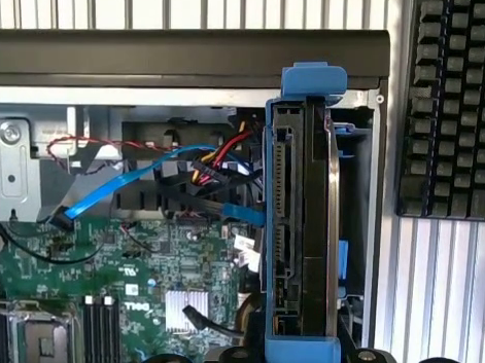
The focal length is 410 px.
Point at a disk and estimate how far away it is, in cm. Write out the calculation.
Location: (301, 219)
Opposite edges: (265, 245), (337, 247)
Apparent size = √((337 − 265)² + (247 − 245)²) = 72 px
Physical size ≈ 2.1 cm
Distance from the camera = focal length × physical size / apparent size = 410 × 2.1 / 72 = 12.0 cm
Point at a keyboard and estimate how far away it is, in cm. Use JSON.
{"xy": [476, 85], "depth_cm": 37.1}
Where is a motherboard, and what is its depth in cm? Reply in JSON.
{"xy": [110, 291], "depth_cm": 42.8}
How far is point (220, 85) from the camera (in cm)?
24.8
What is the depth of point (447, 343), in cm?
43.7
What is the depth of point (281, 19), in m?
0.41
